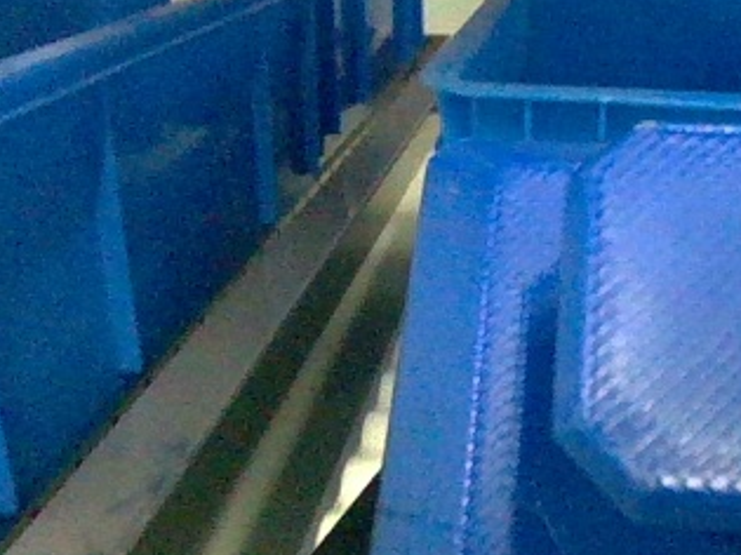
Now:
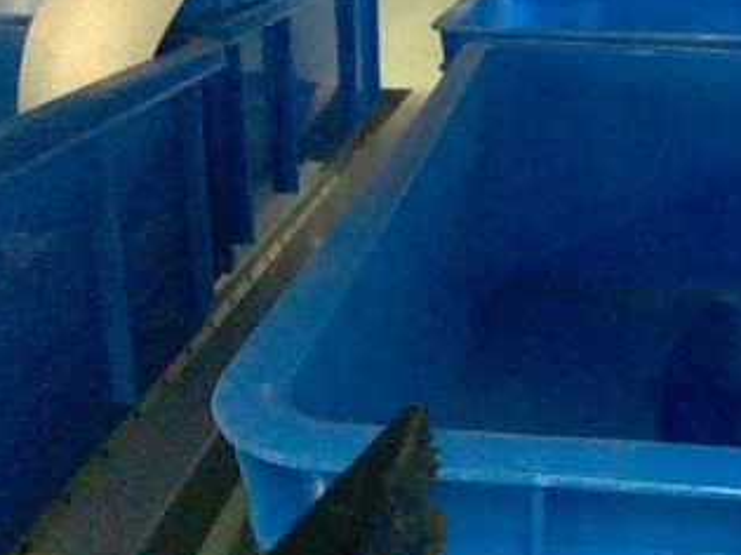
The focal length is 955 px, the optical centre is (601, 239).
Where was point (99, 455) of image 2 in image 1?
[253, 258]
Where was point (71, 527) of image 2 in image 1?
[254, 280]
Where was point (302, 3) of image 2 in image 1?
out of view
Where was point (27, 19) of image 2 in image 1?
out of view
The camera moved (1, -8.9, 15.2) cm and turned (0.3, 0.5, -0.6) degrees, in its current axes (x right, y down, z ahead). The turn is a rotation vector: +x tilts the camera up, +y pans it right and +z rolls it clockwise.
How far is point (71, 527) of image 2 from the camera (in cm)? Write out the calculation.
In image 1: (254, 280)
Lens distortion: small
With the camera's turn undone = (254, 280) rotated by (-0.3, -0.5, 0.6) degrees = (244, 281)
Disparity in y = 281 - 527 = -246 px
Pixels from centre = 281 - 239 = 42 px
Depth = (focal length * move down - pixels from centre * move ahead) / disparity = (955 * (-8.9) - 42 * 15.2) / (-246) = (-8499.5 - 638.4) / (-246) = -9137.9 / (-246) = 37.1 cm
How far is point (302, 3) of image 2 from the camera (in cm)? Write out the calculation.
In image 1: out of view, so can't triangulate
Depth: about 71.1 cm
